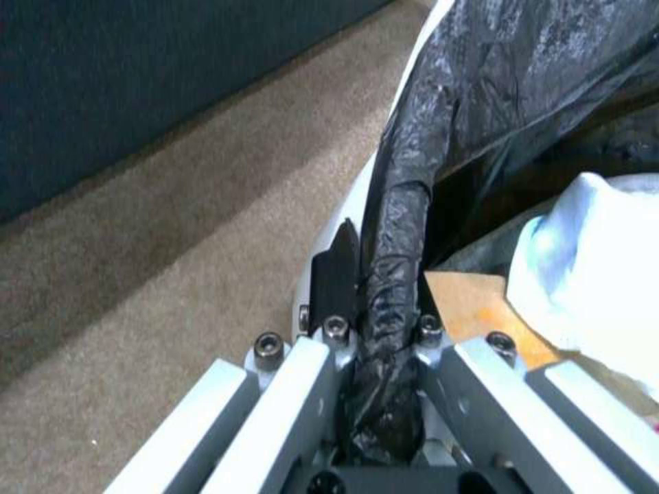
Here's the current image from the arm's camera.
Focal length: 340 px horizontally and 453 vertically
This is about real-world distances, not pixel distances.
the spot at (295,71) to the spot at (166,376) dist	40.6 centimeters
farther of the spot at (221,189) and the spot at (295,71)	the spot at (295,71)
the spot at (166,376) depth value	36.5 centimeters
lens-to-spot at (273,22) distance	26.4 centimeters
